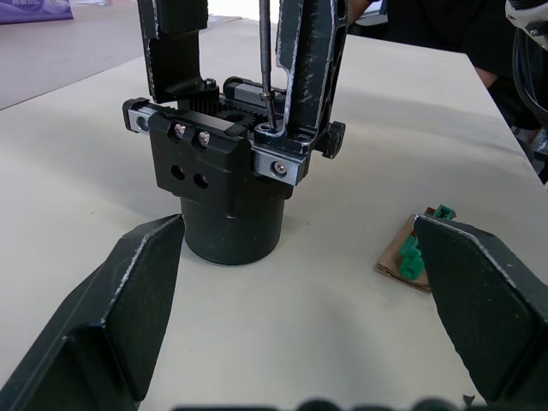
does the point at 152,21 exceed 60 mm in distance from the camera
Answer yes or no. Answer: yes
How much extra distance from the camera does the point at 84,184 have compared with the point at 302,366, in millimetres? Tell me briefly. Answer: By about 62 mm.
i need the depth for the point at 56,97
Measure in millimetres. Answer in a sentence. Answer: I'd estimate 266 mm.
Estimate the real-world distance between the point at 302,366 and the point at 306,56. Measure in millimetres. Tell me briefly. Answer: Just about 99 mm.
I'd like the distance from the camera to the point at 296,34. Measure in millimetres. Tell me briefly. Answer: Close to 89 mm.
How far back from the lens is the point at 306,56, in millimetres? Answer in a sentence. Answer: The point at 306,56 sits about 91 mm away.
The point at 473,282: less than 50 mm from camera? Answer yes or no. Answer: no
